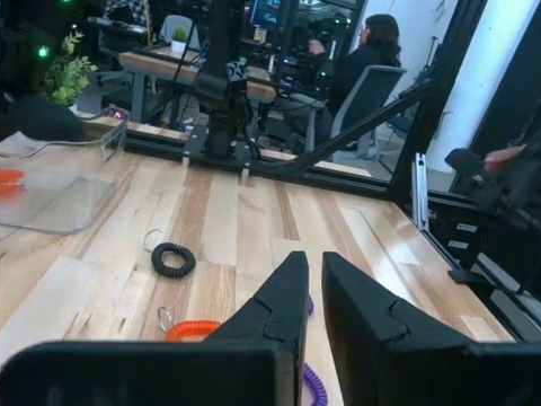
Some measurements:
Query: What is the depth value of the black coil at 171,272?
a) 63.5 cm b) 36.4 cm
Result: b) 36.4 cm
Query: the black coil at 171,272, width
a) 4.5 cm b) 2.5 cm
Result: a) 4.5 cm
